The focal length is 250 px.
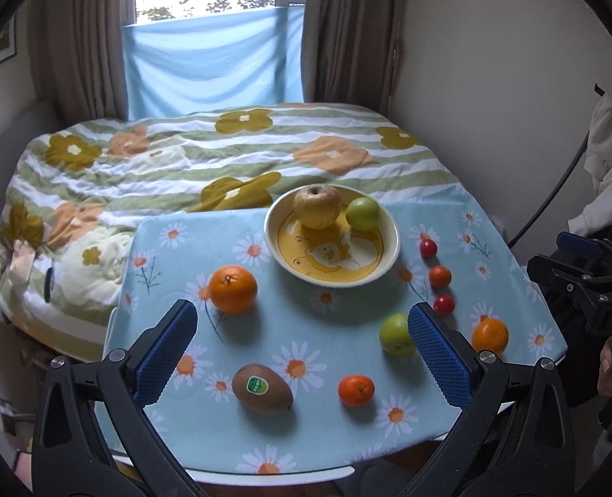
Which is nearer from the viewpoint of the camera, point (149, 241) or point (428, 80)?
point (149, 241)

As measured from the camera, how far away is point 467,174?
0.920 m

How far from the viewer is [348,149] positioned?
0.900 metres

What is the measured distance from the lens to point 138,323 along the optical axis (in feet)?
0.898

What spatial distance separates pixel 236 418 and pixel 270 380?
0.220ft

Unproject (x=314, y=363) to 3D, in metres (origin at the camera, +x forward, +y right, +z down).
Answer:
(0.270, 0.010, 0.134)

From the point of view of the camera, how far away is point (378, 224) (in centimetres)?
39.5

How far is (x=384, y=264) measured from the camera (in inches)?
12.96

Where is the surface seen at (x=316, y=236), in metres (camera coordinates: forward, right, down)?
(0.383, 0.016, -0.018)

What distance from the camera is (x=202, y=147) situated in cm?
87.1

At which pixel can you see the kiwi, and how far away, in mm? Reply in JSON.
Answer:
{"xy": [262, 389], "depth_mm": 216}

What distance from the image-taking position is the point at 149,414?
0.661 feet

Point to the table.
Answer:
[550, 348]

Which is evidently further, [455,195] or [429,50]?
[429,50]

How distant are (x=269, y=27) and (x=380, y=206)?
139.2 cm

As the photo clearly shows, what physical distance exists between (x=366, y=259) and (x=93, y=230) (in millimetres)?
787

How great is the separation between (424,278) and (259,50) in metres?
1.499

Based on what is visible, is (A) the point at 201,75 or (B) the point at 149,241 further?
(A) the point at 201,75

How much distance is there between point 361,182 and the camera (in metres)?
0.788
